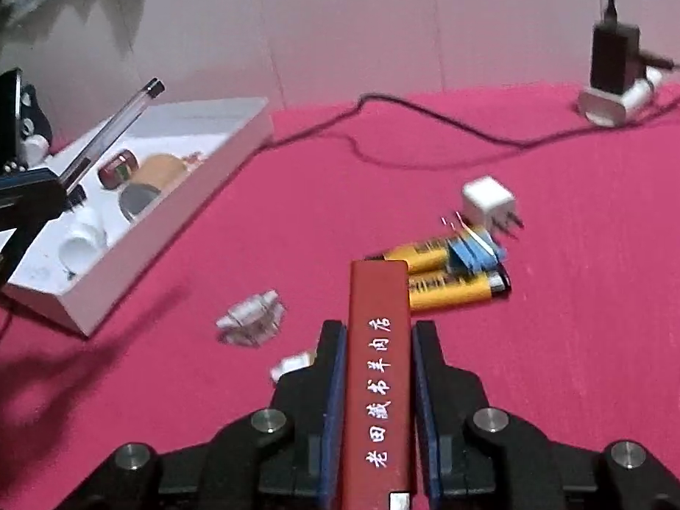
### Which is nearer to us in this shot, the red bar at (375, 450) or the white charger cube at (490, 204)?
The red bar

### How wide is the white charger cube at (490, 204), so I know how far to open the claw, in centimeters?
Around 3.5 cm

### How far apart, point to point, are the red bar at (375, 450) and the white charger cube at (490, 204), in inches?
Around 8.4 in

